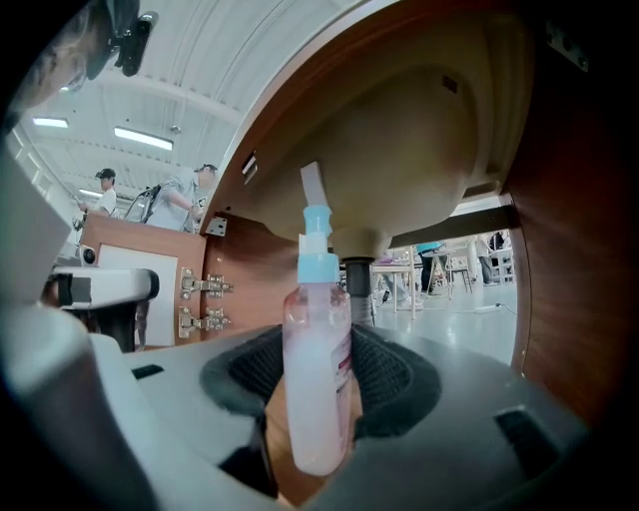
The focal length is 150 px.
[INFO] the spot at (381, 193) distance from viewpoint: 13.8 centimeters.
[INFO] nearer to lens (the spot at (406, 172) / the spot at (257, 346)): The spot at (257, 346).
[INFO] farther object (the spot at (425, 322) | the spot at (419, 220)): The spot at (425, 322).
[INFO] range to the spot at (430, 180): 11.3 centimeters.
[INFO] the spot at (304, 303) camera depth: 8.3 centimeters.
